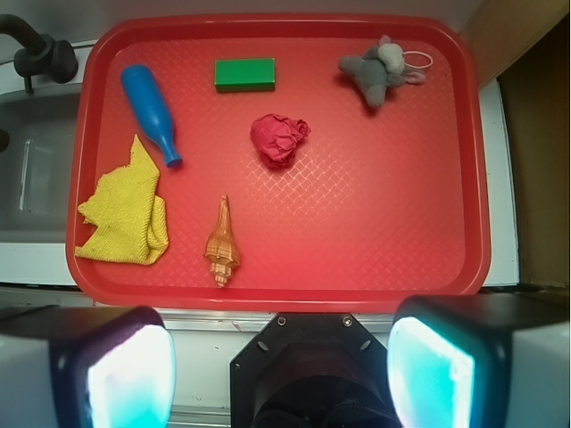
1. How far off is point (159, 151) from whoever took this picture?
Approx. 311 mm
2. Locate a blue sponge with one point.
Not in the image
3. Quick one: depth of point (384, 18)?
Approx. 312 mm
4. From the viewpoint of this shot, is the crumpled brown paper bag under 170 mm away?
Crumpled brown paper bag not found
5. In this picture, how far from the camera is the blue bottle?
Approx. 293 mm
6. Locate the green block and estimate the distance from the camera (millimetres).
(245, 75), 307 mm
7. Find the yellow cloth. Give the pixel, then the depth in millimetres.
(125, 214), 296 mm
